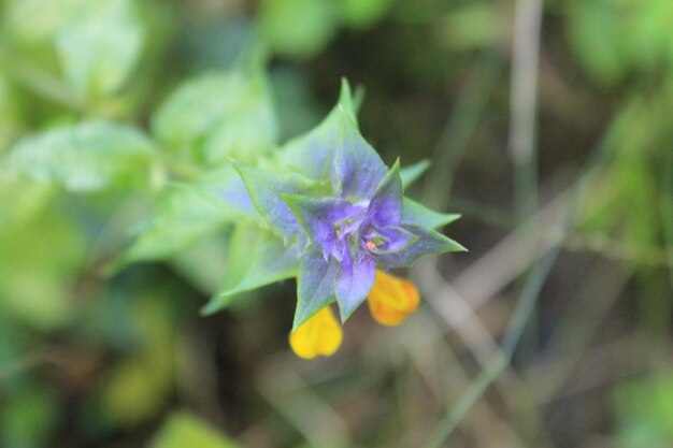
Which is closer: the yellow flower tube @ 391,299, the green leaf in background @ 85,156?
(A) the yellow flower tube (B) the green leaf in background
=> A
Which is closer: the purple and green bract, pixel 80,62?
(A) the purple and green bract (B) pixel 80,62
=> A
Which is closer: pixel 394,211, pixel 596,199?
(A) pixel 394,211 (B) pixel 596,199
=> A
Would you say pixel 527,198 lies more than 600 millimeters from where the camera is?
(A) No (B) Yes
=> A
Find the distance between the green leaf in background @ 85,156 and the yellow flower tube @ 391,299.
(A) 34 millimeters (B) 65 millimeters (C) 9 millimeters (D) 17 millimeters
=> B
How much is the distance from pixel 596,199 to the purple and green bract @ 333,217?
(A) 116 millimeters (B) 182 millimeters (C) 285 millimeters
=> A
